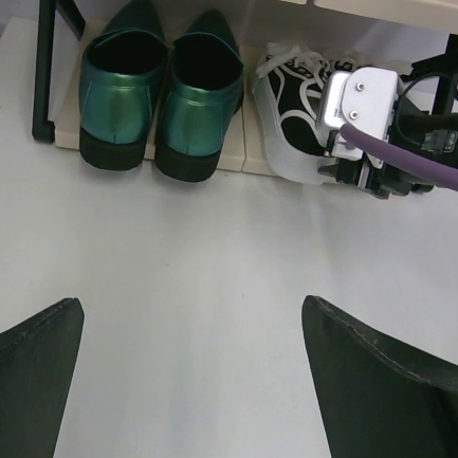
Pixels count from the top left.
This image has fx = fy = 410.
Q1. Are the gripper fingertips closer than 0.31 metres to the black-and-white sneaker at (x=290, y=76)? Answer yes or no.
A1. no

Q2. How long is a straight line from the fingertips to the green shoe at (x=134, y=52)?
A2. 0.377 metres

